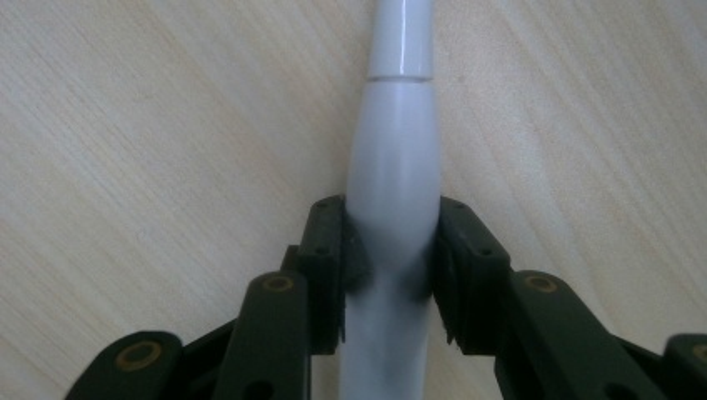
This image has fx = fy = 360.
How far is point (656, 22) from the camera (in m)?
0.10
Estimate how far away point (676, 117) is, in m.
0.10
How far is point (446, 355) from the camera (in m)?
0.13
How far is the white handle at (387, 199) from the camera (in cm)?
8.2
